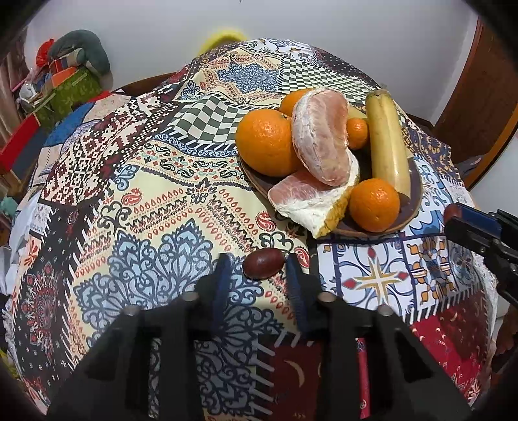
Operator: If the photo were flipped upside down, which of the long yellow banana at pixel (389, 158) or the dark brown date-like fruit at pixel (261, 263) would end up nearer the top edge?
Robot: The dark brown date-like fruit
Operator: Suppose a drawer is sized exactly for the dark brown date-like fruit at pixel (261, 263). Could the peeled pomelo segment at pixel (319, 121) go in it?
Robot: No
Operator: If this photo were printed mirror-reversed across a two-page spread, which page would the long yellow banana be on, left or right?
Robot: Left
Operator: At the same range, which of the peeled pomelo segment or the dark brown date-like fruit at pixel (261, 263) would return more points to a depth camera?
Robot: The peeled pomelo segment
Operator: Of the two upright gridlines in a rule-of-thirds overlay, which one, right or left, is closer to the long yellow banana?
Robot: Right
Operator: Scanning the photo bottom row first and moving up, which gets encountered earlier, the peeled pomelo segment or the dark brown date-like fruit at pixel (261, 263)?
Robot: The dark brown date-like fruit
